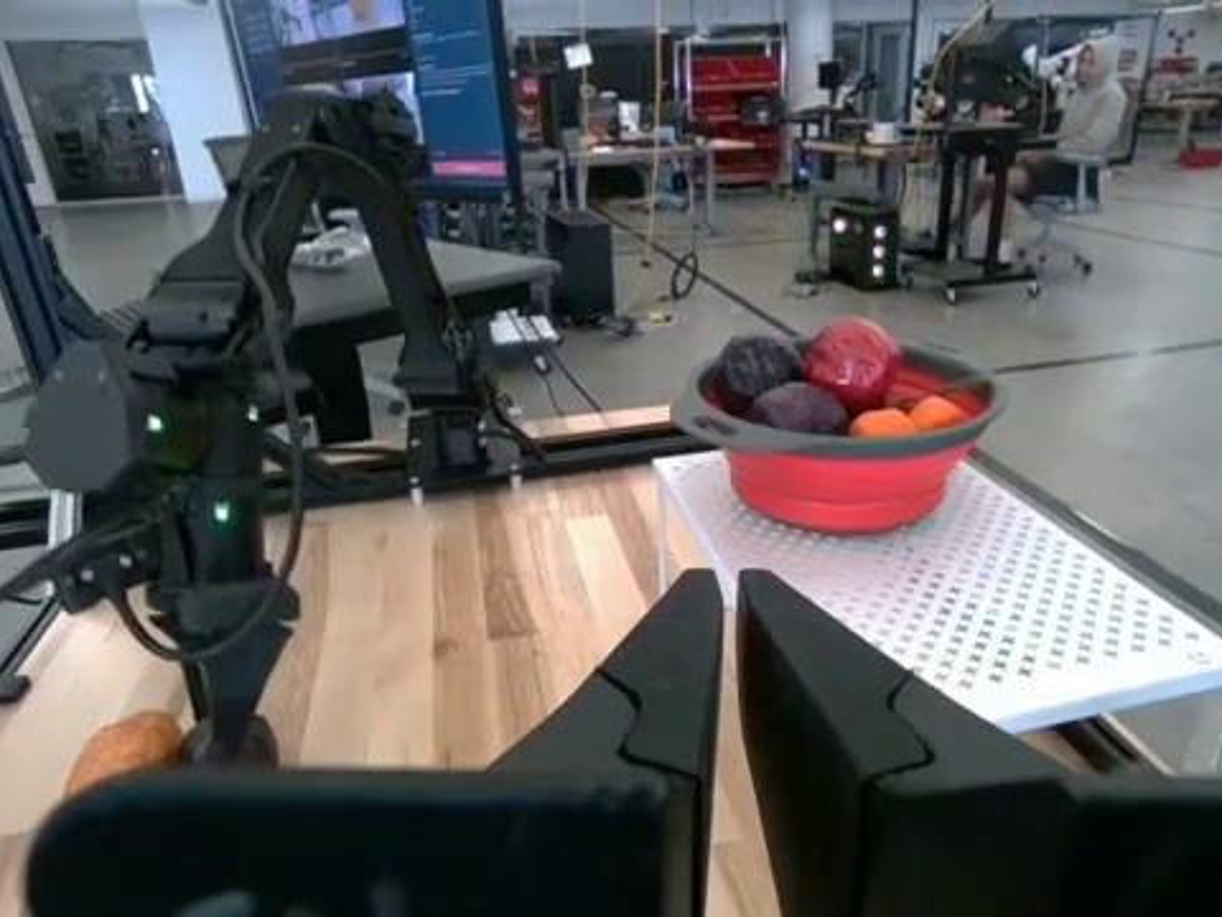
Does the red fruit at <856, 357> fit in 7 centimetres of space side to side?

Yes.

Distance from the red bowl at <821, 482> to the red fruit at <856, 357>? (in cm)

Measured in 3D, the distance from the red fruit at <856, 357> to the red bowl at <821, 482> is 8.9 centimetres.

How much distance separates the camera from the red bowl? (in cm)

From the lens, the red bowl is about 47.9 centimetres away.

